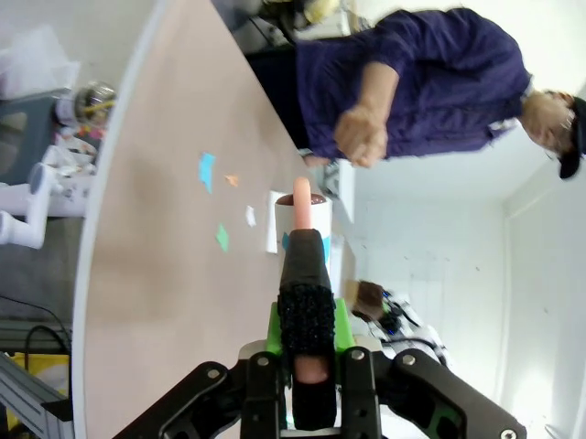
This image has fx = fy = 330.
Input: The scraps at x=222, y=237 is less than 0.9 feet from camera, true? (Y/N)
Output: N
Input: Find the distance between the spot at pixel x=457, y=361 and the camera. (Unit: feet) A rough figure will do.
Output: Approx. 10 feet
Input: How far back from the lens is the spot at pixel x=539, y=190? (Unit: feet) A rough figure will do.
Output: Approx. 8 feet
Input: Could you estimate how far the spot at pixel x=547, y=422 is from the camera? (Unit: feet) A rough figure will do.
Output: Approx. 6 feet
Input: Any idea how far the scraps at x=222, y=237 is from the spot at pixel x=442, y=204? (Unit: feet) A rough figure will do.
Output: Approx. 12 feet
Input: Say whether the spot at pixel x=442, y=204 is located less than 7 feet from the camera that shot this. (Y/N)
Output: N
